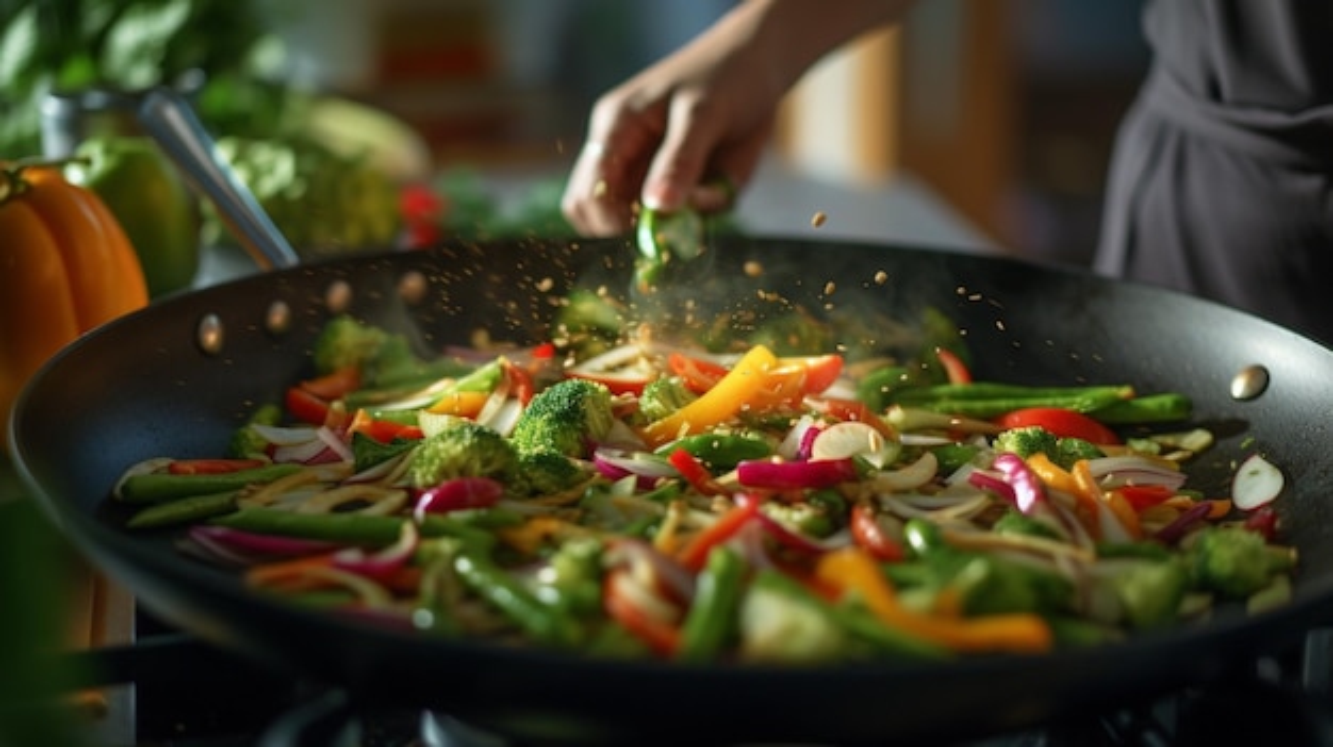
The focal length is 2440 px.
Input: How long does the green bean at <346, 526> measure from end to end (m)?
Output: 0.092 m.
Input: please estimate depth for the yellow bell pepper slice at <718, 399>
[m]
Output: 0.909 m.
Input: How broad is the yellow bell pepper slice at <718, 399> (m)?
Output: 0.013 m.
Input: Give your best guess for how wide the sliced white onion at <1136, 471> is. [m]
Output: 0.010 m.
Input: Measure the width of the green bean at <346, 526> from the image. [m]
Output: 0.010 m.
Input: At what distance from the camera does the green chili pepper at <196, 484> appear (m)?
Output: 0.850 m.
